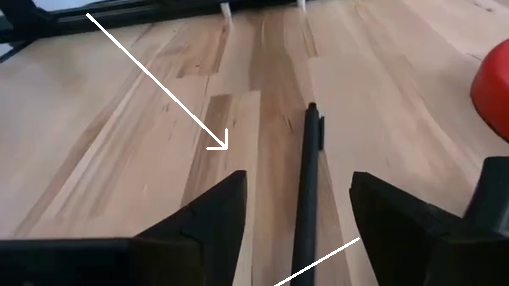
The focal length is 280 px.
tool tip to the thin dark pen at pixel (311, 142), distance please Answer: 6.9 cm
